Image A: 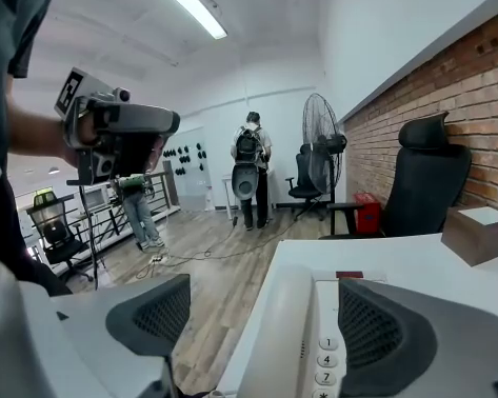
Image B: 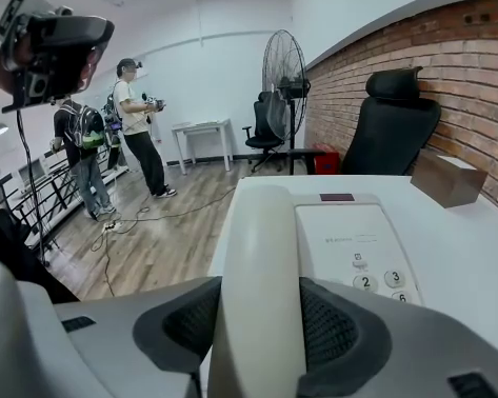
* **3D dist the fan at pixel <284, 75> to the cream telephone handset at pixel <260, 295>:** 1.27 m
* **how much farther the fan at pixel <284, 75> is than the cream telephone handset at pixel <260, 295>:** 0.85 m
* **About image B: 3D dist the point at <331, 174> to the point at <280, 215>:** 1.50 m
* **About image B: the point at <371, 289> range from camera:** 0.09 m
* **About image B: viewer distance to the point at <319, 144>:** 1.53 m
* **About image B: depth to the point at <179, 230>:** 1.43 m
